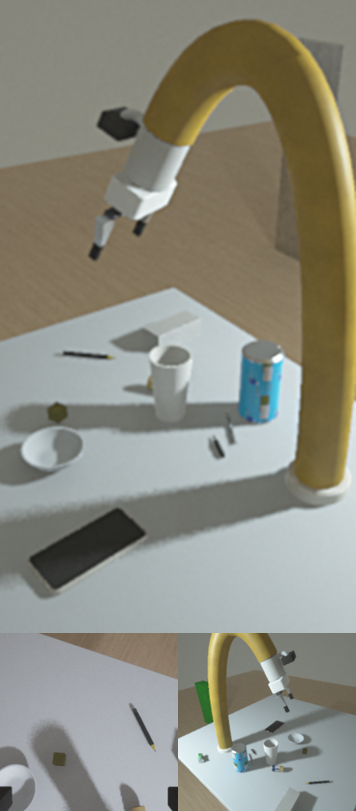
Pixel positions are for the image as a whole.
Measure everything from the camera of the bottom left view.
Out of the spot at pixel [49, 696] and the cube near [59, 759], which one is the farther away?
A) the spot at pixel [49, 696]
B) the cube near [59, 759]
A
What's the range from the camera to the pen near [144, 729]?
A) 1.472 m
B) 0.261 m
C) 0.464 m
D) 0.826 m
C
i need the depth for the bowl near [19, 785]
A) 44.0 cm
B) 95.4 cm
A
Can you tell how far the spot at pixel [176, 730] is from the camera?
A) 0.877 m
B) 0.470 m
B
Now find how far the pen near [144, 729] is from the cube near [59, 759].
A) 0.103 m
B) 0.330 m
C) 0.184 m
C
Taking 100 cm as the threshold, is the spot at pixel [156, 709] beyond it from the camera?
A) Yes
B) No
B
